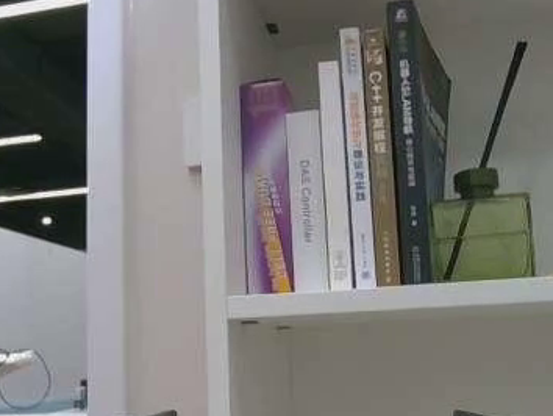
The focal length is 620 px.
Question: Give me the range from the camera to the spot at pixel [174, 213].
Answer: 78 cm.

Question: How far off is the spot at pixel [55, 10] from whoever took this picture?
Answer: 506 cm.

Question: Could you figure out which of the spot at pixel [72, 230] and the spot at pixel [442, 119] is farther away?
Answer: The spot at pixel [72, 230].

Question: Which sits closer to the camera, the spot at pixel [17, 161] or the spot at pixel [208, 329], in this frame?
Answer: The spot at pixel [208, 329].

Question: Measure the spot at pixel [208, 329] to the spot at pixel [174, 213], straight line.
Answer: 32 cm.

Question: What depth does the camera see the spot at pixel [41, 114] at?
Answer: 597 cm.

